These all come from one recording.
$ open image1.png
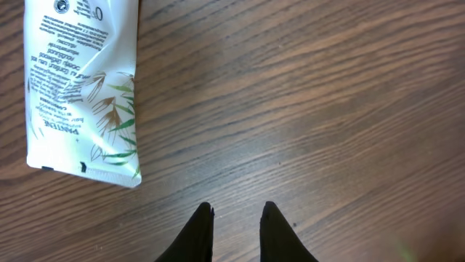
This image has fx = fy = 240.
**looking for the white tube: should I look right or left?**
left

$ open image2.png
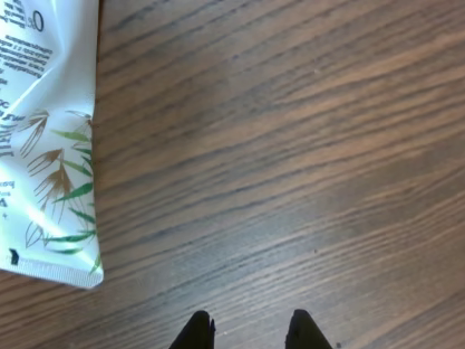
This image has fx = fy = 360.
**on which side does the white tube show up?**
left

